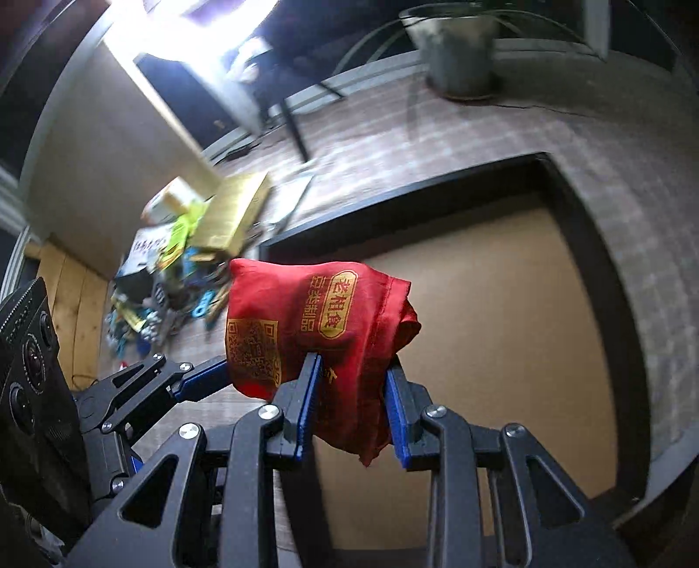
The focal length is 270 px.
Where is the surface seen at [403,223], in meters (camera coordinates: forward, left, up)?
(0.262, -0.053, 0.068)

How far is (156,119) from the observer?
28.1cm

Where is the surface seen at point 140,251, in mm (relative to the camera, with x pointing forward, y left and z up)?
(390, 394, 75)

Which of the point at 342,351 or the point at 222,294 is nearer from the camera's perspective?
the point at 342,351

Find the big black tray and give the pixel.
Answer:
[586, 245]

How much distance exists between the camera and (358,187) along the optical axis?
0.310m

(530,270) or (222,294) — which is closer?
(530,270)

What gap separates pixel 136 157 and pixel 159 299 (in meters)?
0.269

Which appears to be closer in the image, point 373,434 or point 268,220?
point 373,434

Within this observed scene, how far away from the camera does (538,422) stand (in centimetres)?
16.7

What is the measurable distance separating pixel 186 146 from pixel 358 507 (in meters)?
0.545

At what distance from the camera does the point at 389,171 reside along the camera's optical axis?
0.302 metres

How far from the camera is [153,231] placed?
40.0cm

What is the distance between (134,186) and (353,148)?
0.426 m

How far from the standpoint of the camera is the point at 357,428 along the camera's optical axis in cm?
10.5

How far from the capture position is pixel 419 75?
0.354 meters

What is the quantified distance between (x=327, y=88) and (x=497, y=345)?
457 mm

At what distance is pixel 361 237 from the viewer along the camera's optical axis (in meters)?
0.274
